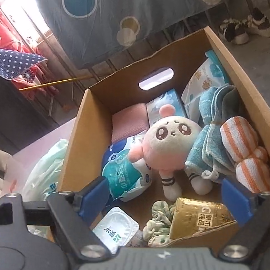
Of the two, the pink plush doll at (172, 142) and the gold tissue pack at (201, 216), which is closest to the camera?

gold tissue pack

Determine the distance from the green scrunchie at (159, 218) to the pink plush doll at (172, 142). I need it in inches. Just the number.

4

Please identify which of the spot at (193, 59) and the green scrunchie at (159, 218) is nearest the camera.

green scrunchie at (159, 218)

What's the z-distance of the spot at (192, 45) from the camera? I need it in inches. Just the number.

17

Say how far the gold tissue pack at (201, 216) is from the spot at (192, 45). I need it in inches. Just the number.

13

